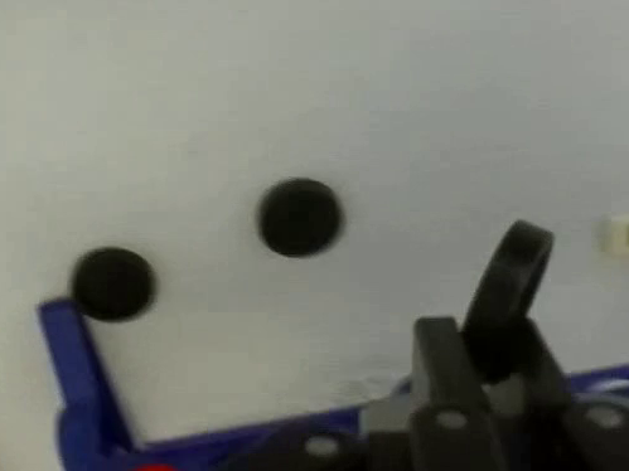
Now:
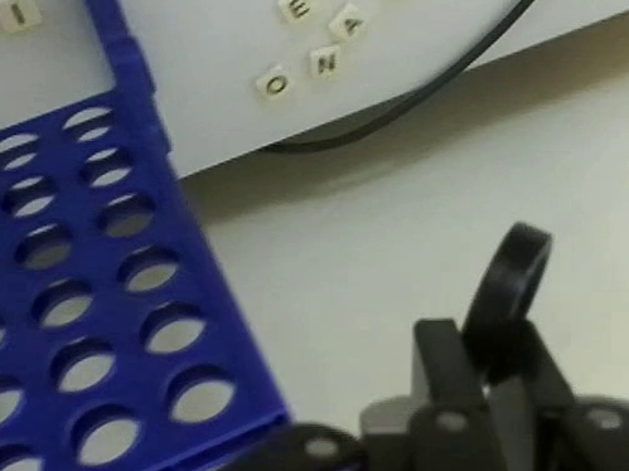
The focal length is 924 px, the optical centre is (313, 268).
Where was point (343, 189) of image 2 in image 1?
out of view
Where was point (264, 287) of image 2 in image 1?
out of view
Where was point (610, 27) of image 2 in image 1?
out of view
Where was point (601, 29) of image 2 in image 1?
out of view
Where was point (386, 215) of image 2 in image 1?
out of view
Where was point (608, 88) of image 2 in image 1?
out of view
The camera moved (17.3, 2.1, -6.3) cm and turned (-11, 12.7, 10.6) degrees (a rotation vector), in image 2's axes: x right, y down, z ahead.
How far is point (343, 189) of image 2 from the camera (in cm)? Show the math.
Same point in image 1: out of view, so can't triangulate
Depth ≈ 61.0 cm
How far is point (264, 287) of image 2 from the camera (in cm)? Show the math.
Same point in image 1: out of view, so can't triangulate
Depth ≈ 57.1 cm
